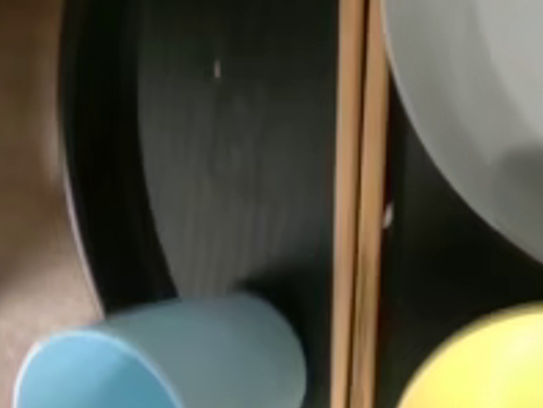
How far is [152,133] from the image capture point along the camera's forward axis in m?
0.356

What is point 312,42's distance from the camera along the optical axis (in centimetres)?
31.1

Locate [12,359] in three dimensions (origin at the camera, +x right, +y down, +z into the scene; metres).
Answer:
(-0.122, 0.073, 0.432)

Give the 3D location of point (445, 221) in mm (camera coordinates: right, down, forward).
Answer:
(58, 6, 297)

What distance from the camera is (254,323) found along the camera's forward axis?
12.56 inches

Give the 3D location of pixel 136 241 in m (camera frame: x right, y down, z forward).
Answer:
(-0.054, 0.015, 0.368)

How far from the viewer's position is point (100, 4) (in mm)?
344

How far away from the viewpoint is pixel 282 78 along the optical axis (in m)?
0.320

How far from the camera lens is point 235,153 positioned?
0.337 metres

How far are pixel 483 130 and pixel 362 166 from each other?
0.045 metres

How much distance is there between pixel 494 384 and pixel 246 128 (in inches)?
4.98

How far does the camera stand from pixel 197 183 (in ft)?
1.146

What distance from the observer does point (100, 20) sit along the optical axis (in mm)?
346

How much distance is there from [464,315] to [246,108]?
10.8cm

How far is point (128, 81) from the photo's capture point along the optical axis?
0.356m

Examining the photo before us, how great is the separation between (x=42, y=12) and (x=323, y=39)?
13.7 cm
